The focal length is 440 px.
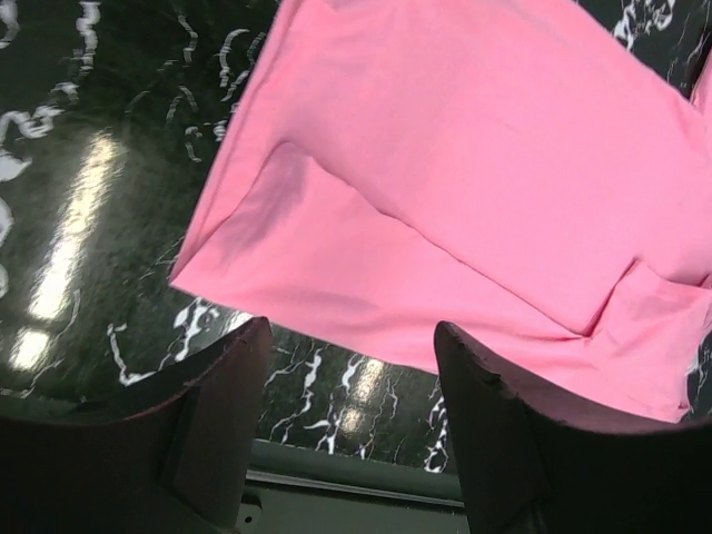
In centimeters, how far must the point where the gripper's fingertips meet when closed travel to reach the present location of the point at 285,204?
17.6

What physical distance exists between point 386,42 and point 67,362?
12.58 inches

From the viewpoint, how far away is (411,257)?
0.366 meters

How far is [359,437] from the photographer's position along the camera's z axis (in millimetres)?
399

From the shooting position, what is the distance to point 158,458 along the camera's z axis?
0.068 metres

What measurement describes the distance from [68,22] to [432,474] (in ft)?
1.547

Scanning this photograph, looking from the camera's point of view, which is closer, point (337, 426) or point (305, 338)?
point (305, 338)

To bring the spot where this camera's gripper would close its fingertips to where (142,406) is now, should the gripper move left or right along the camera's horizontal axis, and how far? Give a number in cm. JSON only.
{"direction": "left", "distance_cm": 3.3}

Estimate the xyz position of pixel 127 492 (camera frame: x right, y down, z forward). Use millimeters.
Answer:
(-34, 32, 63)

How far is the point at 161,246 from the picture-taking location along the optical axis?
0.978 ft

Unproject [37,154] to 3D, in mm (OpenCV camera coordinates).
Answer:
(-194, -71, 260)

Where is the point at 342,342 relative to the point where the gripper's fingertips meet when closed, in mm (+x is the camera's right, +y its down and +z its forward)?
(-11, 40, 216)

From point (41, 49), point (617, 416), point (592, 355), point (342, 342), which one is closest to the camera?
point (617, 416)

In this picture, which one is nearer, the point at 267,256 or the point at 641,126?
the point at 267,256

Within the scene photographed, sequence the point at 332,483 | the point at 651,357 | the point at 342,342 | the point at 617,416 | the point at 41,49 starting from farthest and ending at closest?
the point at 651,357, the point at 332,483, the point at 342,342, the point at 41,49, the point at 617,416

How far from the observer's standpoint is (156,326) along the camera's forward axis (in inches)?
12.20

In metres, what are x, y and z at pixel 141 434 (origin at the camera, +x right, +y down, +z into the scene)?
(-0.032, 0.024, 0.063)

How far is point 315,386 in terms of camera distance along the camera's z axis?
0.369 metres

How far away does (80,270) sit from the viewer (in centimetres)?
28.4

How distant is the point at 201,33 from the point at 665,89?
0.435 meters

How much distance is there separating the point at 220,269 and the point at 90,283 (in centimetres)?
8.4

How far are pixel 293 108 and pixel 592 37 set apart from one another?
0.924 ft

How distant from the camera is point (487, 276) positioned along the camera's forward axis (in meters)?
0.404

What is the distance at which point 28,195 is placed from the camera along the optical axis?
263 millimetres

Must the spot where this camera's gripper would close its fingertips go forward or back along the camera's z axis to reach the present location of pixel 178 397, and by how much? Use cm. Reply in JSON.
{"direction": "back", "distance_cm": 7.2}

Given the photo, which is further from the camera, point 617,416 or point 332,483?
point 332,483

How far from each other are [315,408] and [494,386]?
12.12 inches
